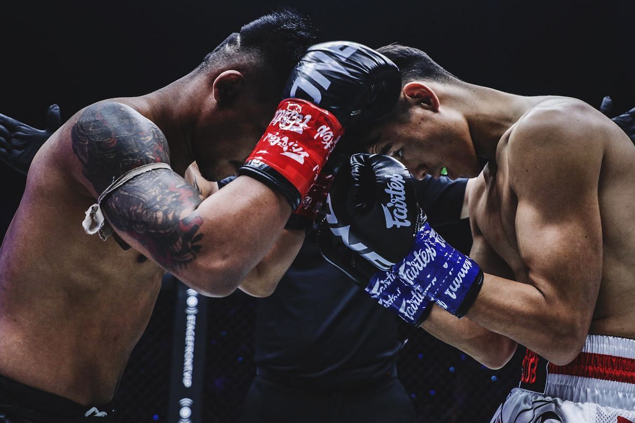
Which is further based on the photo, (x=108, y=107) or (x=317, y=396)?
(x=317, y=396)

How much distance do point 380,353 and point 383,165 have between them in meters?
1.15

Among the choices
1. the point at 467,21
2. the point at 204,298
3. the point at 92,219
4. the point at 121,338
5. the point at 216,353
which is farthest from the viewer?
the point at 467,21

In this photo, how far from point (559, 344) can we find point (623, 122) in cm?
136

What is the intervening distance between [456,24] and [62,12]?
2.50 meters

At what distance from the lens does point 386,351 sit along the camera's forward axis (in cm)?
237

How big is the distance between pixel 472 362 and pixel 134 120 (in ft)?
6.85

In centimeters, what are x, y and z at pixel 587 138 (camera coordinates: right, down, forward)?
(60, -16, 128)

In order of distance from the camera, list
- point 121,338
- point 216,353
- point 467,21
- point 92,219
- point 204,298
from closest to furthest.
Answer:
point 92,219
point 121,338
point 204,298
point 216,353
point 467,21

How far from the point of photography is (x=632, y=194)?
130 cm

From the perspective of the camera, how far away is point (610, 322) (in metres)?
1.30

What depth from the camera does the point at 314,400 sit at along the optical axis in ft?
7.44

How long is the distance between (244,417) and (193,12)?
99.7 inches

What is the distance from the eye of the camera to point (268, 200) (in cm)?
107

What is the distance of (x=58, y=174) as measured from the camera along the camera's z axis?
1281 mm

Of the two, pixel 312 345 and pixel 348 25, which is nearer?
pixel 312 345

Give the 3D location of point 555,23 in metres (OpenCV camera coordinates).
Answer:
(1.54, -1.22, 3.72)

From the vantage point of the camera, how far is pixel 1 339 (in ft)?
4.18

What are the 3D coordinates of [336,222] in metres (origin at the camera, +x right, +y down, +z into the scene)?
(0.04, 0.03, 1.37)

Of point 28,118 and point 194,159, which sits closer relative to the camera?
point 194,159

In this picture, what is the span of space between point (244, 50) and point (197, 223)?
704 mm

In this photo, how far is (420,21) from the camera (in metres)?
3.79

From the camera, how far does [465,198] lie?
240 cm
